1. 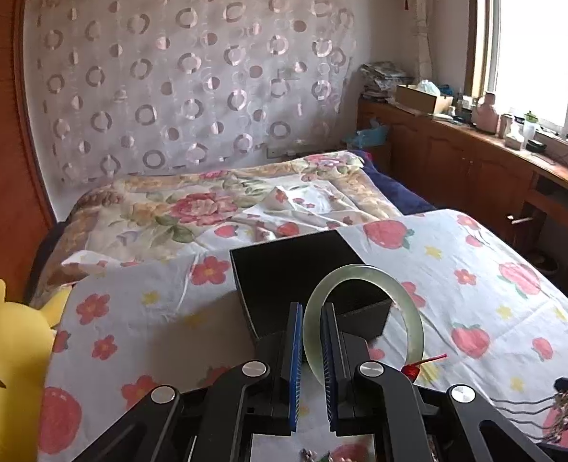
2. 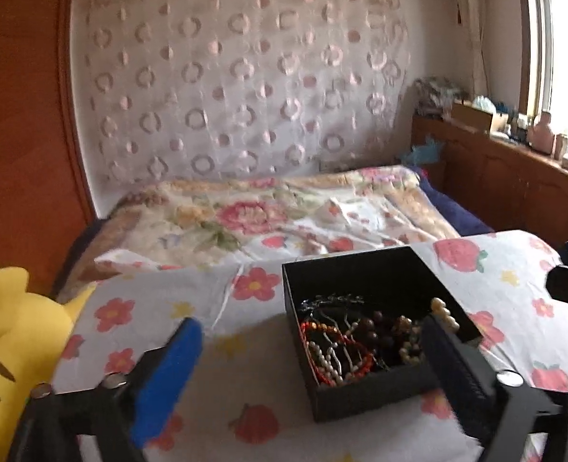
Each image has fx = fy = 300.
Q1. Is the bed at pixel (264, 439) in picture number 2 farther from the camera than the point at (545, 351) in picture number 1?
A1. no

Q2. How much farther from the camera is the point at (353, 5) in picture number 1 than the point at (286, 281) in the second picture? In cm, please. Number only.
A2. 145.8

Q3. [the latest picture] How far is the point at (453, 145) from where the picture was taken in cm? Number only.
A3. 162.4

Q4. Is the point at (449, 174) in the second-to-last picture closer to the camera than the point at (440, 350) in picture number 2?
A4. no

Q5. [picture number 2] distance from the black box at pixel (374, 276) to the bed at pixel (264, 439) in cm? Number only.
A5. 17.8

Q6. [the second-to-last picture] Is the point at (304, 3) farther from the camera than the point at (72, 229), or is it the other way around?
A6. point at (304, 3)

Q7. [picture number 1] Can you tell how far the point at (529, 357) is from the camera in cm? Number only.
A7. 22.0

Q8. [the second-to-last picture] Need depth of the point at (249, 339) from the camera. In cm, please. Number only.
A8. 28.4

